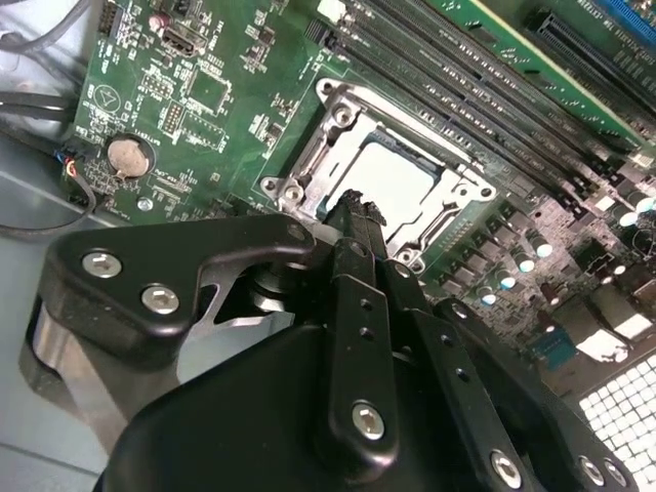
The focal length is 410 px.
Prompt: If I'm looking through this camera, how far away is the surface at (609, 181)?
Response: Roughly 7.2 inches from the viewpoint.

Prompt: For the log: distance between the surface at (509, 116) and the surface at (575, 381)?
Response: Straight line: 6.4 inches.

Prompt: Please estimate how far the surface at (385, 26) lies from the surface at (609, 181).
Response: Just about 4.8 inches.

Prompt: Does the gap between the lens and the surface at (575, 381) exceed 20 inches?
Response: No

